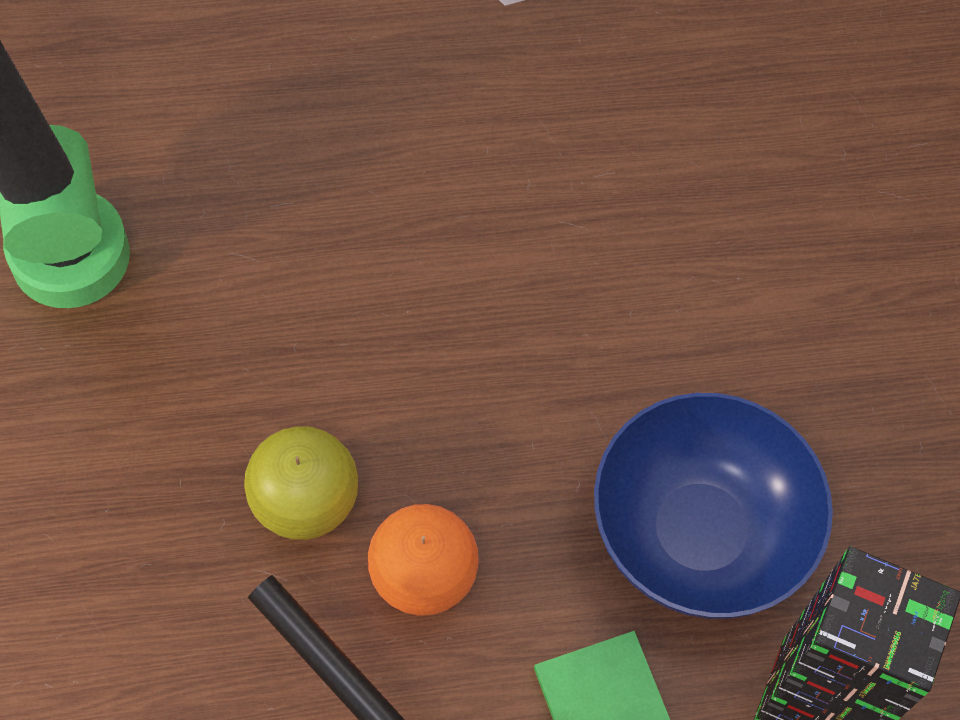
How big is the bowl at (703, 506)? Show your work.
Real size ≈ 16.8 cm
Edge pixels: (595, 506), (831, 506)
Size in the image = 831 - 595 = 236 px
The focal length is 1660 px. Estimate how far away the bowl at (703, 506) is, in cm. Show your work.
Distance from the camera = focal length * real size / size in the image = 1660 * 16.8 / 236 = 118.2 cm
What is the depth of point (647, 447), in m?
1.233
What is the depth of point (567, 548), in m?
1.222
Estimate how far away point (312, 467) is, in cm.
116.3
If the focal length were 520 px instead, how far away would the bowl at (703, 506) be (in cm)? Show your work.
Distance from the camera = focal length * real size / size in the image = 520 * 16.8 / 236 = 37.0 cm
